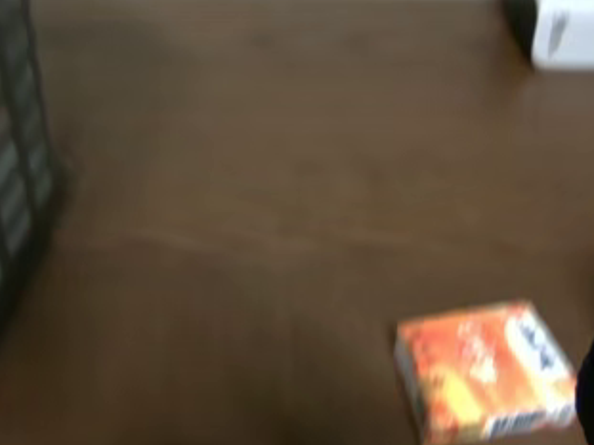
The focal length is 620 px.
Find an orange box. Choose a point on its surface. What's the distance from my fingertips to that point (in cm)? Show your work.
Where the fingertips would meet: at (268, 365), depth ≈ 9.5 cm
Orange box: at (486, 371), depth ≈ 28.4 cm
Forward = object depth − fingertip depth = 28.4 − 9.5 = 18.9 cm
Right of the fingertips ≈ 9.8 cm
Down from the fingertips ≈ 7.0 cm
Total distance = √(forward² + right² + down²) = √(18.9² + 9.8² + 7.0²) = 22.4 cm
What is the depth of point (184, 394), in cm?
30.5
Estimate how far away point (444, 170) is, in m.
0.430
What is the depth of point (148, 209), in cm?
40.3
